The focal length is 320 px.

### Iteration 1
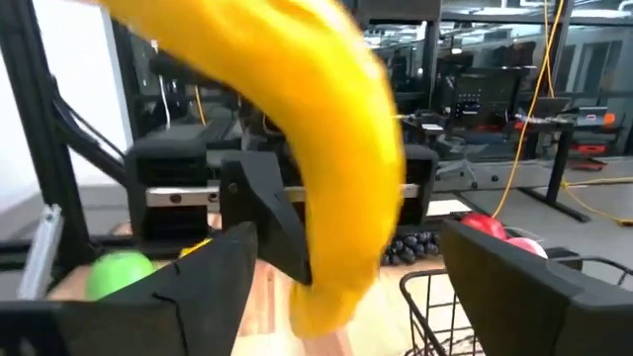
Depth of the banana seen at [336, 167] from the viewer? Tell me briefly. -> Looks like 0.3 feet.
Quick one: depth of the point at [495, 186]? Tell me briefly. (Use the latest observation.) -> Around 10.7 feet.
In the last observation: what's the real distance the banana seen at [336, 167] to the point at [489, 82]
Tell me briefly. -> Straight line: 7.6 feet.

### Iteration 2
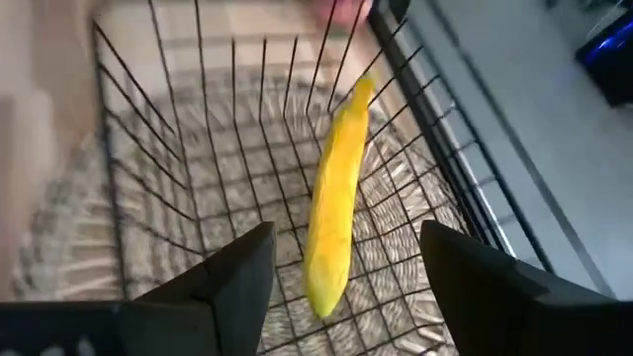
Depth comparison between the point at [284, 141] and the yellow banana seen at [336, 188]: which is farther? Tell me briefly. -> It's the point at [284, 141].

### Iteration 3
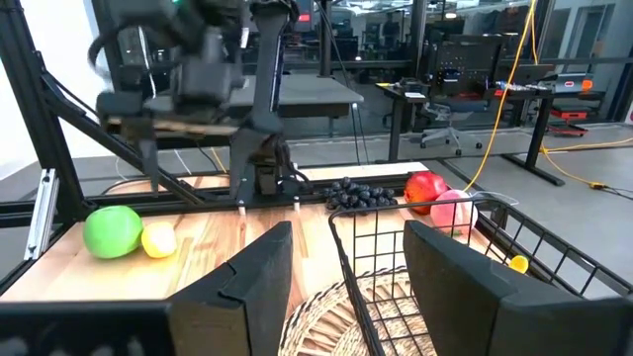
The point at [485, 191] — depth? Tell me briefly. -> It's 8.4 feet away.
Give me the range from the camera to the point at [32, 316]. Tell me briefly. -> I'd estimate 0.1 feet.
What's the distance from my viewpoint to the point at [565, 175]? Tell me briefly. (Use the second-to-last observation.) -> 5.5 feet.
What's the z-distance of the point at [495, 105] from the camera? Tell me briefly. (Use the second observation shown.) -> Around 5.7 feet.
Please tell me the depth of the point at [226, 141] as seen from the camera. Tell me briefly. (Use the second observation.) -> That's 1.0 feet.
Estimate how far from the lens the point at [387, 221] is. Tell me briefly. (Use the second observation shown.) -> Approximately 1.0 feet.
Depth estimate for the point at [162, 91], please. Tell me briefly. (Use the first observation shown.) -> It's 11.2 feet away.
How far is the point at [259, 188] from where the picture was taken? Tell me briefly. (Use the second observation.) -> 1.0 feet or so.
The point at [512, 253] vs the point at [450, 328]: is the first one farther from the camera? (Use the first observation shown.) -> No
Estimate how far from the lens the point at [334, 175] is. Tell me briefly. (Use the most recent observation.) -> About 2.5 feet.
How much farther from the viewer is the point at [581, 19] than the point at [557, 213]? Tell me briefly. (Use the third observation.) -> Roughly 4.8 feet.
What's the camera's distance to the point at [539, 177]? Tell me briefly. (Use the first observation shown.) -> Looks like 11.2 feet.
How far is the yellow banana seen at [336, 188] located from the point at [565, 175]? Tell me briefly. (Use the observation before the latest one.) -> It's about 6.3 feet.
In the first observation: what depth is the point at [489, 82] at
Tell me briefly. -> Close to 6.8 feet.
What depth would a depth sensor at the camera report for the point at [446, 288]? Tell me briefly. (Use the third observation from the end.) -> 1.5 feet.
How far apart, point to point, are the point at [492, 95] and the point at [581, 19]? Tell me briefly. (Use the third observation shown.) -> approx 9.0 feet
